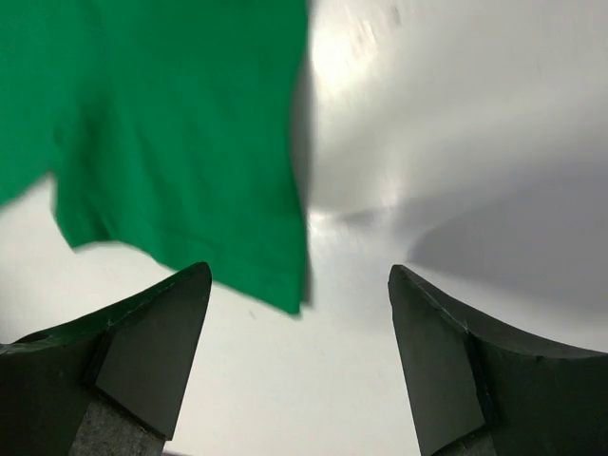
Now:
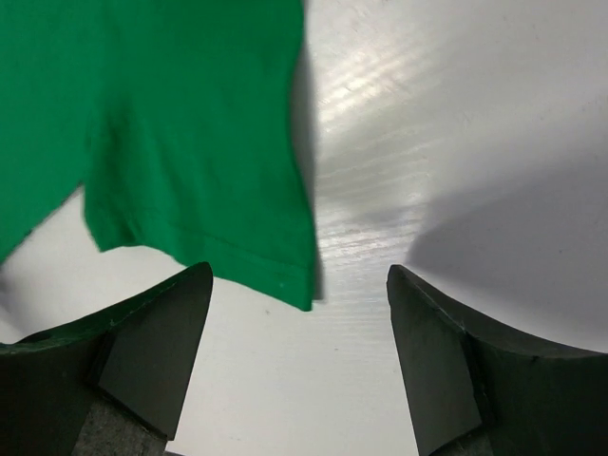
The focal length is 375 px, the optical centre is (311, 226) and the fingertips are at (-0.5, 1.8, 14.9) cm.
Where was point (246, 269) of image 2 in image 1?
[233, 271]
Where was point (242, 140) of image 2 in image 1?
[236, 144]
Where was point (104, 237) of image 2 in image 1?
[75, 233]
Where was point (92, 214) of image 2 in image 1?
[64, 209]
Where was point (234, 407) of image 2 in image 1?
[215, 403]
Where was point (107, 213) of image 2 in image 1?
[79, 208]
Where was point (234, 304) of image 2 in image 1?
[217, 305]
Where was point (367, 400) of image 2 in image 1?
[351, 398]
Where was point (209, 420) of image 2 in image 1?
[189, 415]
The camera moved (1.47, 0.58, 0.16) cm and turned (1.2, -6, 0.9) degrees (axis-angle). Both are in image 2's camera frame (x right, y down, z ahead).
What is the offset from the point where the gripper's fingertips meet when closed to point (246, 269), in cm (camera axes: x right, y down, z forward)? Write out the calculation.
Match in image 1: (233, 271)
Lens distortion: small
Without the rotation = (233, 271) rotated by (-1.2, 6, -0.9) degrees = (274, 279)
Shift in x = 274 - 246 = 28 px
Pixels from centre = 274 - 311 = -37 px
Depth = (focal length * move right - pixels from centre * move ahead) / shift = (375 * 1.47 - (-37) * 0.16) / 28 = (551.25 - (-5.92)) / 28 = 557.17 / 28 = 19.9 cm
Right of the camera = (x - centre x) * depth / focal length = (246 - 311) * 19.9 / 375 = -3.4 cm
Down from the camera = (y - centre y) * depth / focal length = (269 - 226) * 19.9 / 375 = 2.3 cm
Offset = (right, down, depth) - fingertips = (-3.4, 2.3, 19.9) - (-0.5, 1.8, 14.9) = (-2.9, 0.5, 5.0) cm
Between the fingers? no
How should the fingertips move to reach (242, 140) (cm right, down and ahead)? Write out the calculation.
Match in image 1: (236, 144)
Lens distortion: small
Without the rotation = (236, 144) rotated by (-1.2, 6, -0.9) degrees = (275, 154)
Shift in x = 275 - 242 = 33 px
Pixels from centre = 275 - 311 = -36 px
Depth = (focal length * move right - pixels from centre * move ahead) / shift = (375 * 1.47 - (-36) * 0.16) / 33 = (551.25 - (-5.76)) / 33 = 557.01 / 33 = 16.9 cm
Right of the camera = (x - centre x) * depth / focal length = (242 - 311) * 16.9 / 375 = -3.1 cm
Down from the camera = (y - centre y) * depth / focal length = (140 - 226) * 16.9 / 375 = -3.9 cm
Offset = (right, down, depth) - fingertips = (-3.1, -3.9, 16.9) - (-0.5, 1.8, 14.9) = (-2.6, -5.7, 2.0) cm
Between the fingers? no
